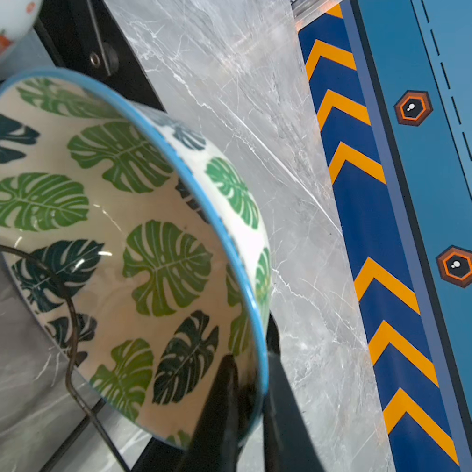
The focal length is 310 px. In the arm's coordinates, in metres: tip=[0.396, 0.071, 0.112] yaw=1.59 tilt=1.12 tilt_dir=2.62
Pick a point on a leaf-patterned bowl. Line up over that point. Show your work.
Leaf-patterned bowl: at (112, 191)
Where the gripper would land: (169, 365)
Offset right in the image: about -0.032 m
Offset up in the image: about 0.062 m
Image right, in the arm's axes = (cos(yaw), sin(yaw)) = (cos(1.59), sin(1.59)) = (-0.019, 1.000)
Image up, in the arm's axes = (-sin(yaw), cos(yaw)) = (-1.000, -0.019)
Move = offset right * image right + offset up * image up = -0.032 * (-0.019, 1.000) + 0.062 * (-1.000, -0.019) = (-0.061, -0.033) m
New position = tip + move = (0.396, 0.071) + (-0.061, -0.033) = (0.335, 0.038) m
Length of the move = sqrt((-0.061)^2 + (-0.033)^2) = 0.069 m
Already lined up (within 0.02 m)? 0.069 >= 0.02, so no
